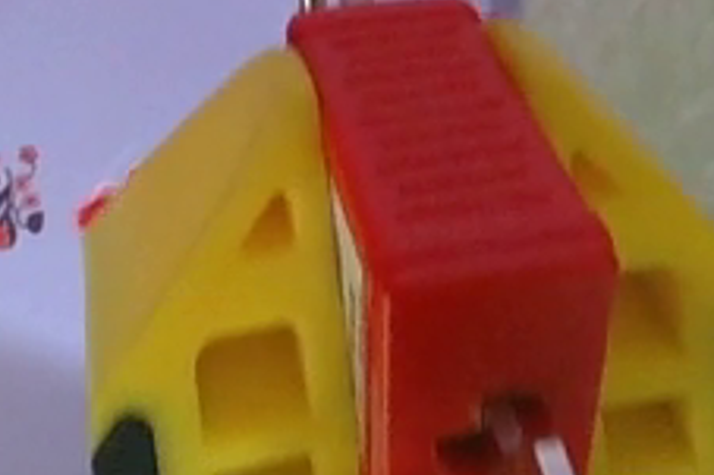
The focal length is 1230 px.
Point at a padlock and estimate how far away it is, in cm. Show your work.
Location: (445, 228)
Endpoints: (366, 298), (614, 258)
Span in pixels = √((614 − 366)² + (298 − 258)²) = 251 px
Physical span ≈ 2.0 cm
Depth = focal length × physical span / span in pixels = 1230 × 2.0 / 251 = 9.8 cm
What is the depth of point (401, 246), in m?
0.098
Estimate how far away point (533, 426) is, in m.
0.107
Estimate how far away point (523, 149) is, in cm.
10.7
